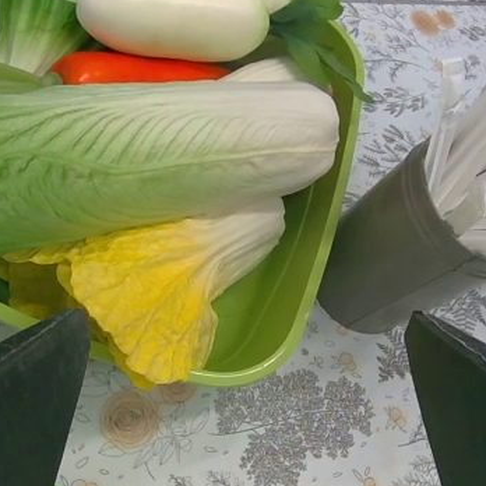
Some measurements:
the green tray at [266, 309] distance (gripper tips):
25.9 cm
